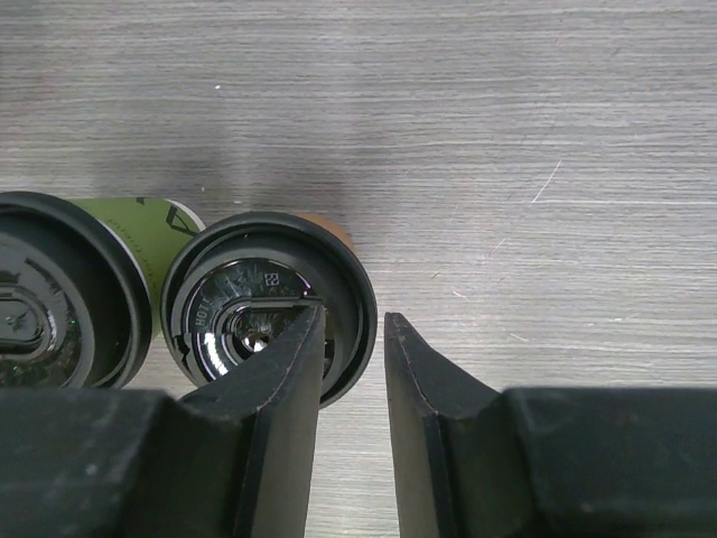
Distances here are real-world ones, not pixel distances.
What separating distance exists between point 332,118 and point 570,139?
0.132 metres

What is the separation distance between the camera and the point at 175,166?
256mm

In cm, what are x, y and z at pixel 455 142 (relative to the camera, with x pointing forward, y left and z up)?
(24.4, -5.3, 7.0)

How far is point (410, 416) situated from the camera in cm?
7.4

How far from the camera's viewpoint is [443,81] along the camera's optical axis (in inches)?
9.27

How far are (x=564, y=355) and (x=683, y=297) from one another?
77mm

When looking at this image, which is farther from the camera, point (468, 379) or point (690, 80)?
point (690, 80)

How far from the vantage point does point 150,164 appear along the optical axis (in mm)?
257

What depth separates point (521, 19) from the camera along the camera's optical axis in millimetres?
225

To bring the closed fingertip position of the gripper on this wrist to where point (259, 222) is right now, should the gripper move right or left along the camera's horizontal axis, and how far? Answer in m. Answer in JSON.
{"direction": "left", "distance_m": 0.035}

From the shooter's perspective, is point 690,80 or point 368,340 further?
point 690,80

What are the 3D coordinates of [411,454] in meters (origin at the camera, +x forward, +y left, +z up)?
(0.073, -0.009, -0.031)

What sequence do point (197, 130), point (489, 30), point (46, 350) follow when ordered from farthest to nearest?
1. point (197, 130)
2. point (489, 30)
3. point (46, 350)

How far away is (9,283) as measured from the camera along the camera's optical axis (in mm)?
149

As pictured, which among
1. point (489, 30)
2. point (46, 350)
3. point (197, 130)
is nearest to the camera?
point (46, 350)

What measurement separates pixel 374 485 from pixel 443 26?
0.293m

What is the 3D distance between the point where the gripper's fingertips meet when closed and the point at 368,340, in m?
0.029

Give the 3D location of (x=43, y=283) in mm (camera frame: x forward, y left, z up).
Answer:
(148, 108, -5)

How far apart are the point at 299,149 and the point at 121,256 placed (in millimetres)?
122

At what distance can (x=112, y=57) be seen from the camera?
24.2cm

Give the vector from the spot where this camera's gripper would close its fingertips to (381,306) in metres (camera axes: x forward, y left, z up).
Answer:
(0.123, -0.016, -0.006)

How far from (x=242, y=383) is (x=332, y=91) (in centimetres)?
19.8

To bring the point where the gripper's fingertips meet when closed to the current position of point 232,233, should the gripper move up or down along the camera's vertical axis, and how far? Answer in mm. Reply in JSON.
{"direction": "up", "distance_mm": 31}

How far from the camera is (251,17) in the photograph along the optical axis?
0.763 feet

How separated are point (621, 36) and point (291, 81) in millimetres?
174

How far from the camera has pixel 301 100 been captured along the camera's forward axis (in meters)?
0.242
